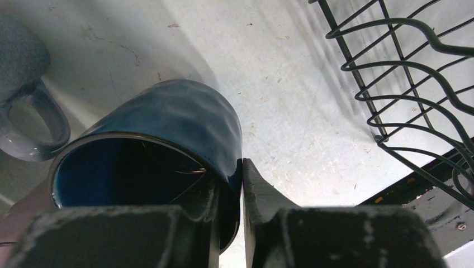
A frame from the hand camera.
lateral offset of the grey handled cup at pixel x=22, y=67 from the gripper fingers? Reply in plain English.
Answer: It comes to 11.3 centimeters to the left.
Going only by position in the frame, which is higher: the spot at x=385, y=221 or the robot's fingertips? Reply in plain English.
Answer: In the frame, the robot's fingertips appear higher than the spot at x=385, y=221.
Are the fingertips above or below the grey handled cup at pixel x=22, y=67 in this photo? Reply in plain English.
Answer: The fingertips appear below the grey handled cup at pixel x=22, y=67 in the photo.
